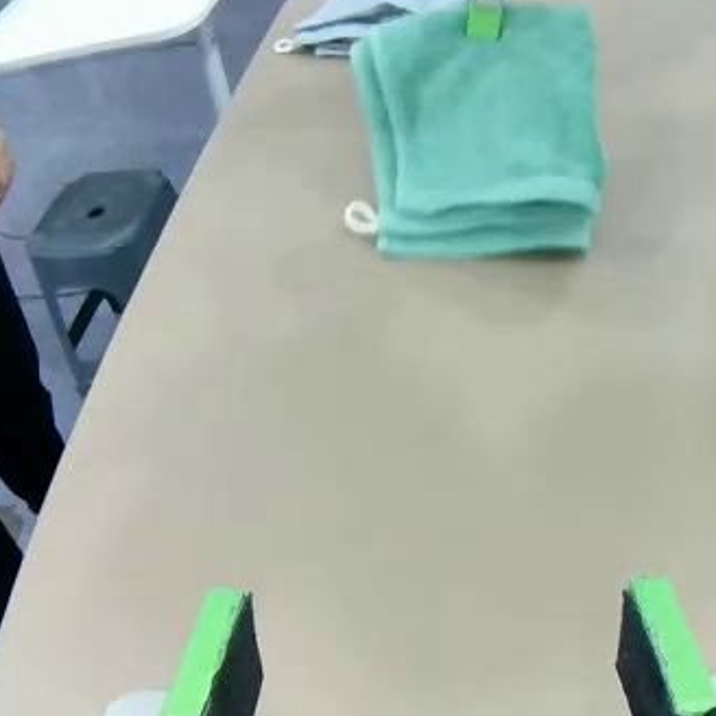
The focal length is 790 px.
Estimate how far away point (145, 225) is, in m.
1.429
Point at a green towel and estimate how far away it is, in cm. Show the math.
Pixel: (481, 125)
Edge pixels: (372, 142), (596, 123)
Apparent size = sqrt((596 - 372)^2 + (142 - 123)^2) = 225 px
True size ≈ 16.3 cm
Distance = focal length * true size / apparent size = 790 * 16.3 / 225 = 57.2 cm
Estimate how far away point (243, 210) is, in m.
0.640
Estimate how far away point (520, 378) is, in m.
0.507
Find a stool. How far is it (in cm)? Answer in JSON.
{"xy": [94, 239], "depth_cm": 139.3}
